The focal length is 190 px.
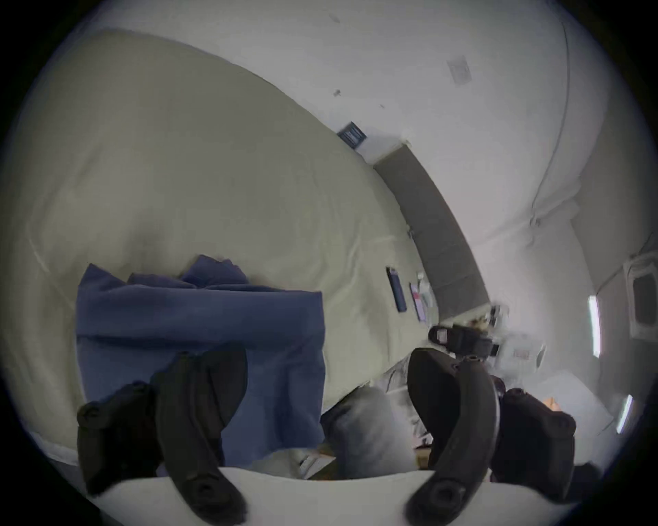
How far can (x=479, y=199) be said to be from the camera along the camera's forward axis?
5.883 feet

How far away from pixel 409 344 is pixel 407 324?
0.227 ft

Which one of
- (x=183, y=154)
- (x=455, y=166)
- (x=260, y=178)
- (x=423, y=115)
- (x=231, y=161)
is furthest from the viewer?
(x=455, y=166)

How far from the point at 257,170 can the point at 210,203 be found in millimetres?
138

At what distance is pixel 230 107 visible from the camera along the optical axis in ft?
1.068

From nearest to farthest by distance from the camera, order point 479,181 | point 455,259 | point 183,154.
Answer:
1. point 183,154
2. point 455,259
3. point 479,181

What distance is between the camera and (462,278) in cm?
82.8

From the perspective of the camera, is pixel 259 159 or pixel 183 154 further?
pixel 259 159

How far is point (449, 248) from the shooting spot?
0.896 metres

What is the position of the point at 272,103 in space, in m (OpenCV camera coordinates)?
(-0.205, -0.584, 0.531)

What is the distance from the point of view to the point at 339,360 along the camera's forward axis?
0.989ft

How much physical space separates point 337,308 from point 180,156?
14.25 inches

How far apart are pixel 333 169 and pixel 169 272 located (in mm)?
610

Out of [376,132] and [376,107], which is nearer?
[376,107]

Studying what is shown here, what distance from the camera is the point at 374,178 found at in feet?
3.484

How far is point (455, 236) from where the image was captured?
2.904 ft

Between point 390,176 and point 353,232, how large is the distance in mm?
894

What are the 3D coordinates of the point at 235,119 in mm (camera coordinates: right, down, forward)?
(-209, -324, 324)

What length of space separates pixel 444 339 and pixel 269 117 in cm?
68.3

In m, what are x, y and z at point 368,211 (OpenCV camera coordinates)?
(0.145, -0.193, 0.695)

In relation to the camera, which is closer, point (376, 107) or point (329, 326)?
point (329, 326)

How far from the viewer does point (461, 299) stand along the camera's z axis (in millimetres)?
814

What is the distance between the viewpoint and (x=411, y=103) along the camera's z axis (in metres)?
0.902
